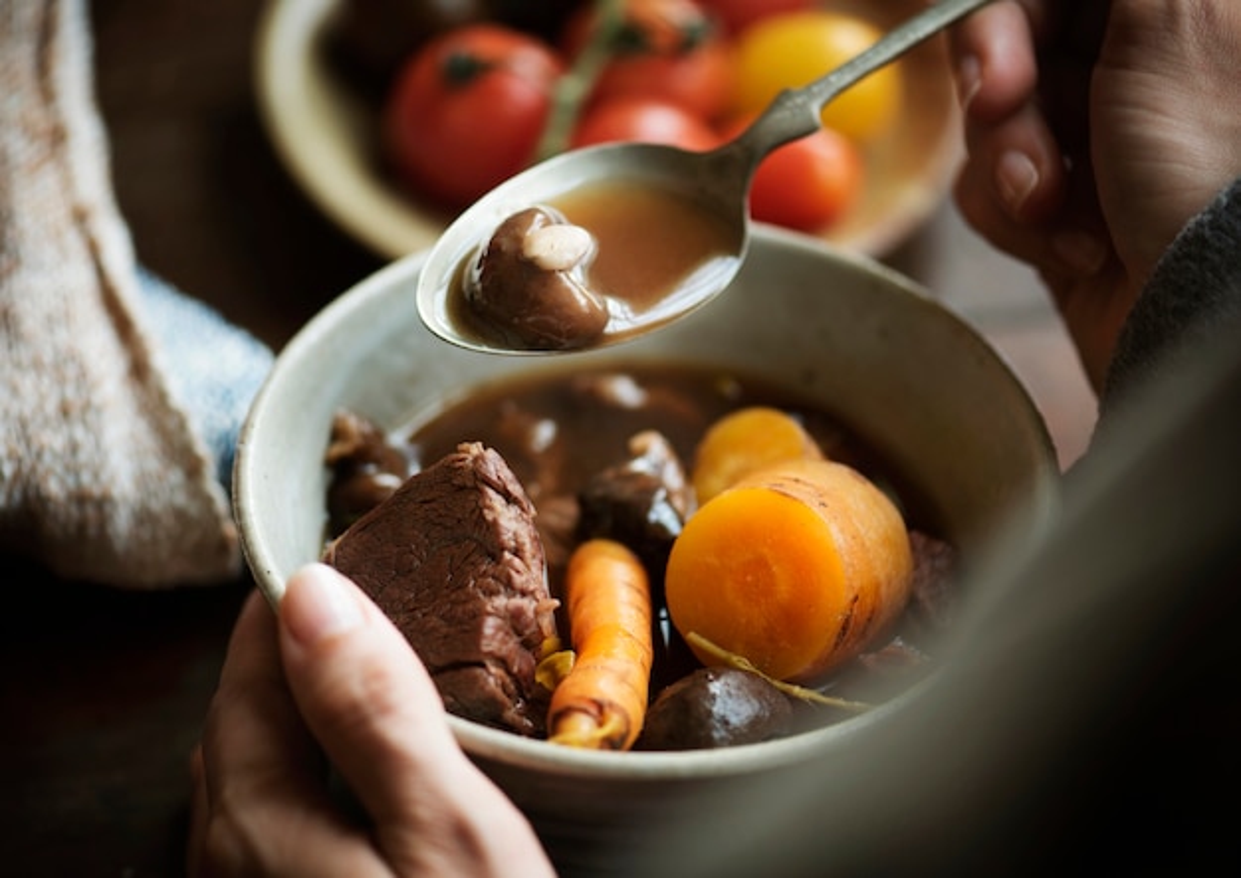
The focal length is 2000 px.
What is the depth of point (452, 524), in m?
0.281
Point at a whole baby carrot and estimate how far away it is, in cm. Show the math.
Location: (605, 649)
Edges: (597, 748), (611, 540)
Apparent span = sqrt((611 - 597)^2 + (748 - 540)^2) = 208 px
True span ≈ 3.0 cm
Depth = focal length * true span / apparent span = 2000 * 3.0 / 208 = 28.8 cm
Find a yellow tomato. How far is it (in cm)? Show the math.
Location: (809, 60)
Edges: (738, 40), (899, 100)
Apparent span = sqrt((899 - 738)^2 + (100 - 40)^2) = 172 px
True span ≈ 3.8 cm
Depth = focal length * true span / apparent span = 2000 * 3.8 / 172 = 44.2 cm
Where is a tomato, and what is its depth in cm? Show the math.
Location: (468, 111)
Edges: (407, 185), (532, 36)
Apparent span = sqrt((532 - 407)^2 + (185 - 36)^2) = 194 px
True span ≈ 4.2 cm
Depth = focal length * true span / apparent span = 2000 * 4.2 / 194 = 43.3 cm
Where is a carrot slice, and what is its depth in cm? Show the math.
Location: (791, 569)
Edges: (669, 603), (906, 536)
Apparent span = sqrt((906 - 669)^2 + (603 - 536)^2) = 246 px
True span ≈ 3.6 cm
Depth = focal length * true span / apparent span = 2000 * 3.6 / 246 = 29.3 cm
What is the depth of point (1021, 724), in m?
0.244
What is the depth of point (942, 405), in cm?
32.0
